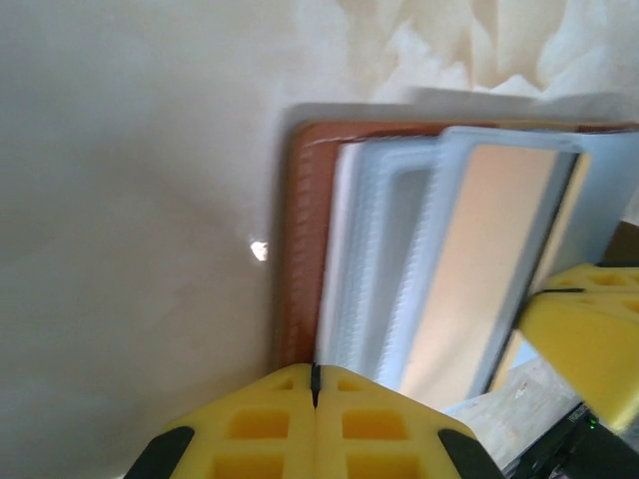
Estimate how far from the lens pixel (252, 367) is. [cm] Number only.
9

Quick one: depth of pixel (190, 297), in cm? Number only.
7

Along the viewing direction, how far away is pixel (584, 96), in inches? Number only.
5

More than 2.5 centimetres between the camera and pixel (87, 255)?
yes

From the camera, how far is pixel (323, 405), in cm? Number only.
7

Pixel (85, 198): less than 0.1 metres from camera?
yes

